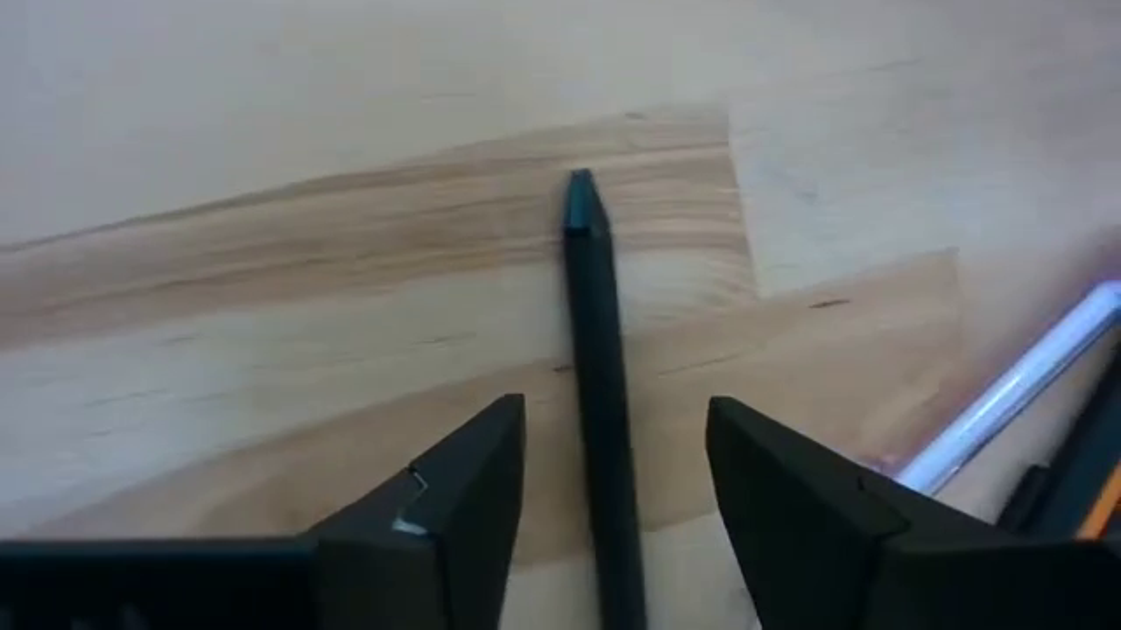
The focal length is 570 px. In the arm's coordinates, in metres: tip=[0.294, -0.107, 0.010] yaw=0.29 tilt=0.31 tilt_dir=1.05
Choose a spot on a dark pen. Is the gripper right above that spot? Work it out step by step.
Dark pen: pixel (596, 333)
Where the gripper would land: (607, 410)
Offset right in the picture: about -0.003 m
Offset up in the picture: about 0.015 m
Picture right, in the arm's axes = (cos(yaw), sin(yaw)) = (cos(0.29), sin(0.29)) = (0.958, 0.286)
Picture up, in the arm's axes = (-sin(yaw), cos(yaw)) = (-0.286, 0.958)
Move = offset right * picture right + offset up * picture up = -0.003 * (0.958, 0.286) + 0.015 * (-0.286, 0.958) = (-0.007, 0.014) m
Goal = tip + move = (0.294, -0.107) + (-0.007, 0.014) = (0.287, -0.093) m
Length of the move = sqrt((-0.007)^2 + 0.014^2) = 0.016 m
Lined up (within 0.02 m)? 0.016 < 0.02, so yes
